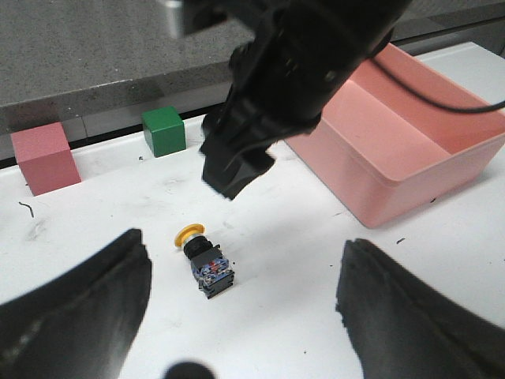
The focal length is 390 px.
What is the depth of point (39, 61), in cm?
54.9
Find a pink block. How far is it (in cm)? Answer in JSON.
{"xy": [44, 158], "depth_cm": 46.8}
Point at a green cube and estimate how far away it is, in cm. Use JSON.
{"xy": [163, 125], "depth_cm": 53.9}
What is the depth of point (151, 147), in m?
0.561
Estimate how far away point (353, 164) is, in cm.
46.5
